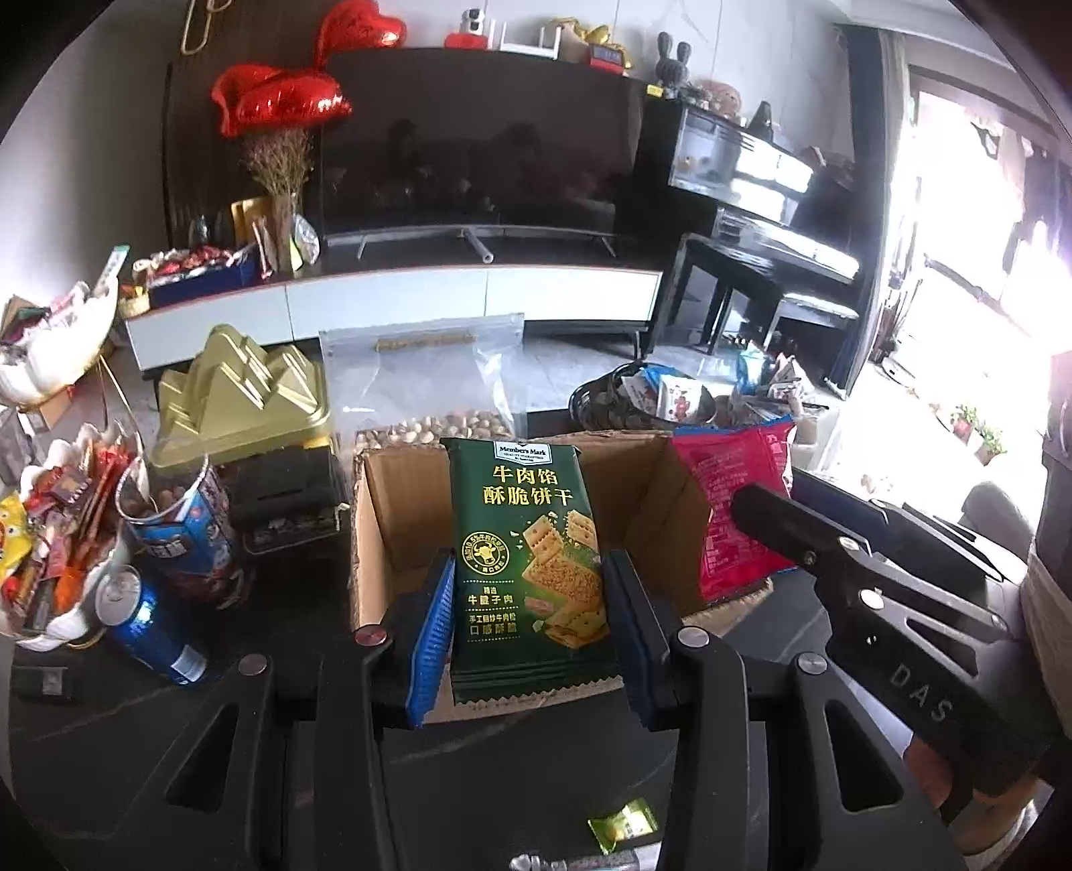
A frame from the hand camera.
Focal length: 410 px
Quick check: width of the green cracker pack at [530, 615], in m?
Answer:
I'd put it at 0.042 meters.
Report the point-to-point distance between the cardboard box at [649, 509] and the green cracker pack at [530, 615]. Report lengths in m.
Answer:
They're about 0.258 meters apart.
Estimate how far from the lens the green cracker pack at [530, 615] is. Report lengths in m.
Answer:
It's about 0.106 meters away.
Please tell me the depth of the cardboard box at [649, 509] as seen from the camera. Report lengths in m.
Answer:
The cardboard box at [649, 509] sits about 0.343 meters away.
